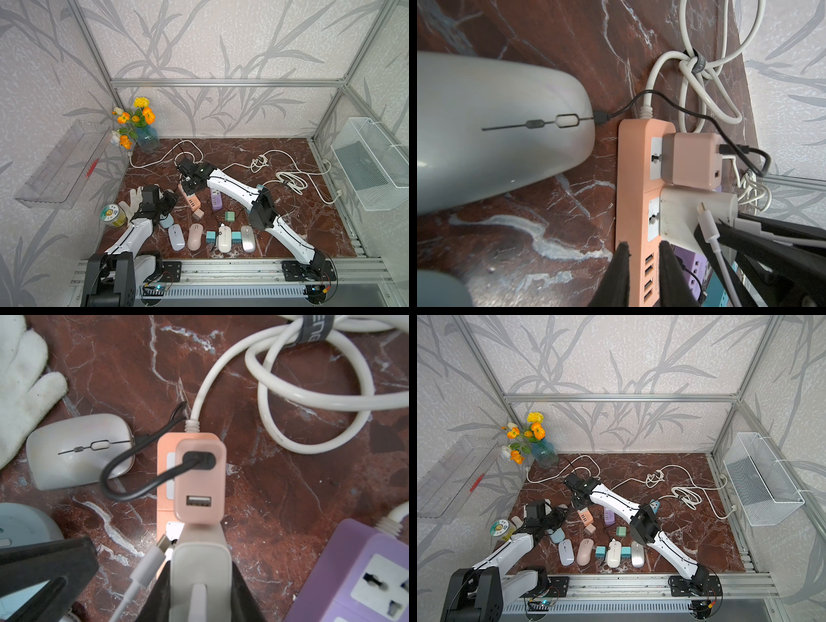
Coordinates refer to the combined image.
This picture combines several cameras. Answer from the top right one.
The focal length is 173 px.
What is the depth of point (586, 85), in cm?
13.0
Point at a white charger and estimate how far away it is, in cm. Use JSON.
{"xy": [687, 212], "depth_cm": 14.1}
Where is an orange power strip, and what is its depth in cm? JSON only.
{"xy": [631, 170], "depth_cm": 14.3}
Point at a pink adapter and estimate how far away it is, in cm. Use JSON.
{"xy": [690, 159], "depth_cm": 13.4}
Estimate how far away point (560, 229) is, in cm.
12.3
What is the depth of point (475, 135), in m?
0.070
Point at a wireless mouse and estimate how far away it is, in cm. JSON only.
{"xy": [493, 127], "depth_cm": 7.4}
